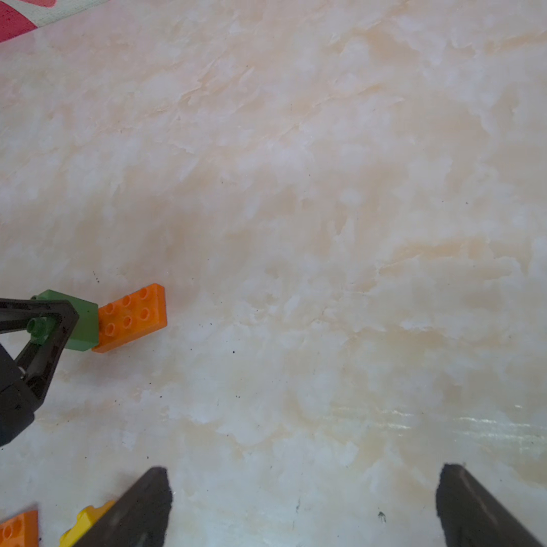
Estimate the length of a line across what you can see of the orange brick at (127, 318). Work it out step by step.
Physical size ≈ 3.2 cm
Endpoints: (119, 299), (136, 338)
Size in pixels = sqrt((136 - 119)^2 + (338 - 299)^2) = 43 px
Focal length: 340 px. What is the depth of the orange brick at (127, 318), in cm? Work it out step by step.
Distance = focal length * physical size / size in pixels = 340 * 3.2 / 43 = 25.3 cm
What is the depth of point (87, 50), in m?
0.427
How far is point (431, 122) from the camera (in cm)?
23.6
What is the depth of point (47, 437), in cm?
26.5
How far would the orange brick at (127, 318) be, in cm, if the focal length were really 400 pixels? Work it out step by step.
Distance = focal length * physical size / size in pixels = 400 * 3.2 / 43 = 29.8 cm
